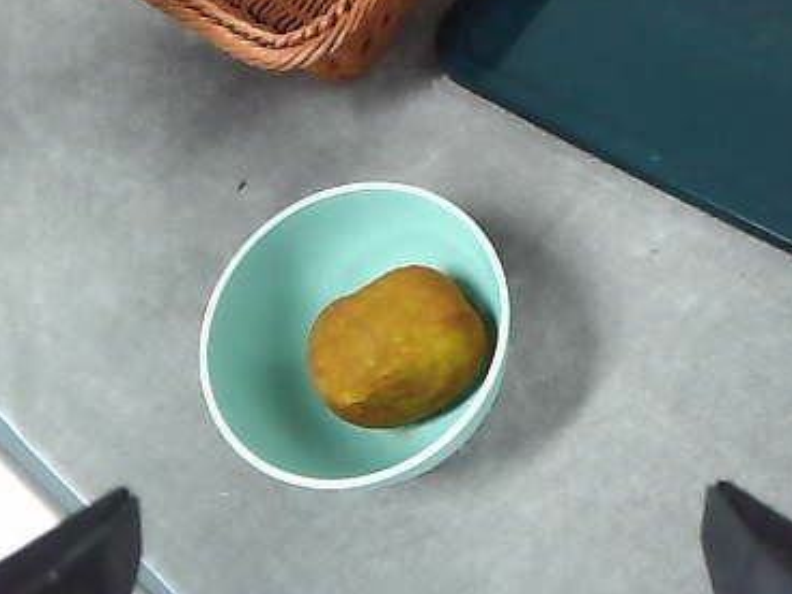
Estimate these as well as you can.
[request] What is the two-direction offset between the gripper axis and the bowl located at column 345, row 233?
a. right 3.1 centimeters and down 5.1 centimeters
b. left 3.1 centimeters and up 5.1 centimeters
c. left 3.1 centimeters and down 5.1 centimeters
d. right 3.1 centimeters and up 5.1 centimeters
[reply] c.
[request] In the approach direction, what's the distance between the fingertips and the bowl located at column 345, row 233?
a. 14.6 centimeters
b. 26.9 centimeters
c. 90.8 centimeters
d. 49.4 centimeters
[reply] b.
